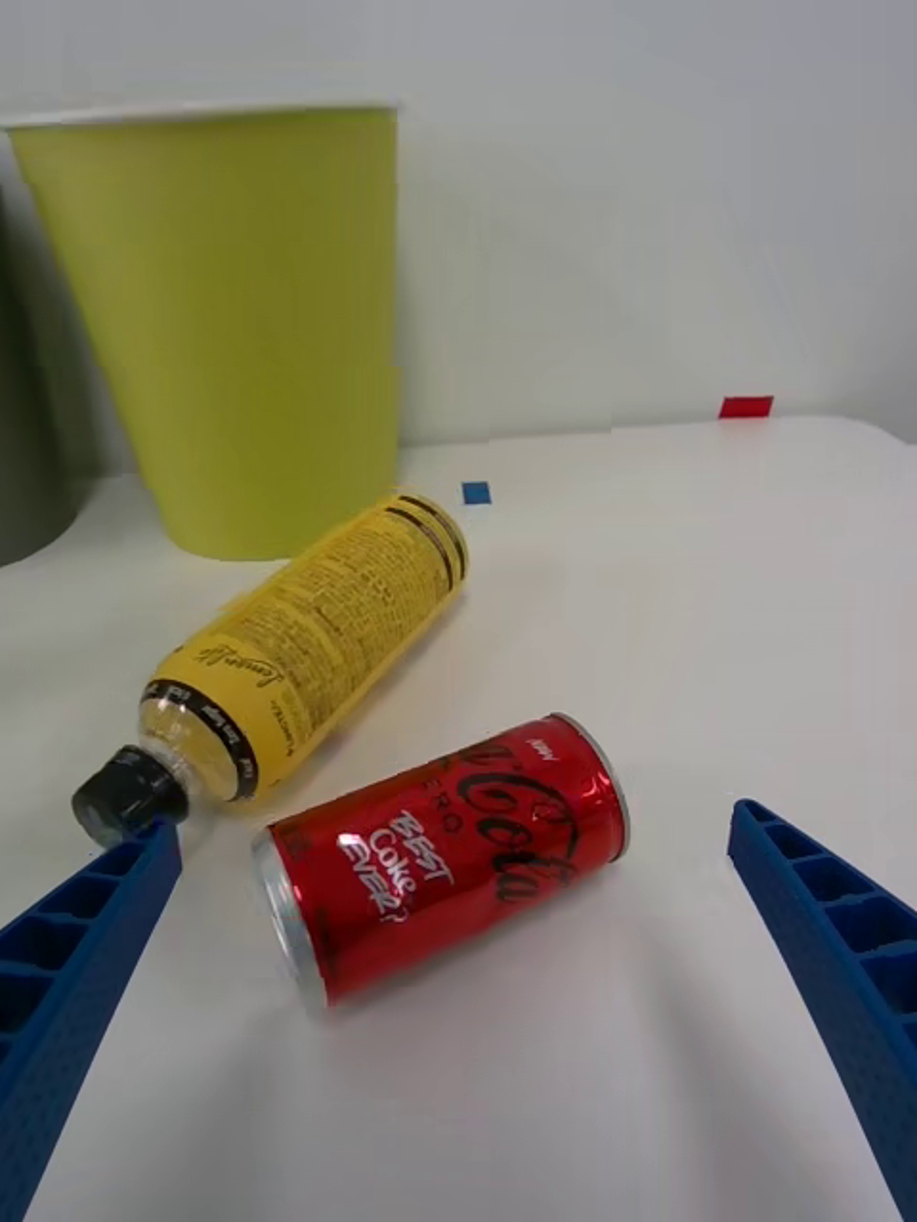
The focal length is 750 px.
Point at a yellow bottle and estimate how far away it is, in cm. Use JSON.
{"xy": [239, 707], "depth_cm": 25.4}
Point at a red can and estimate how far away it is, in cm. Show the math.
Pixel: (362, 888)
Opposite edges: (405, 771), (483, 931)
Size in the image = sqrt((483 - 405)^2 + (931 - 771)^2) = 178 px
True size ≈ 5.1 cm
Depth = focal length * true size / size in the image = 750 * 5.1 / 178 = 21.5 cm
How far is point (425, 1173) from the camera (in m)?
0.182
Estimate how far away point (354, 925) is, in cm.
19.4
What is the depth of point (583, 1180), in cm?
17.9
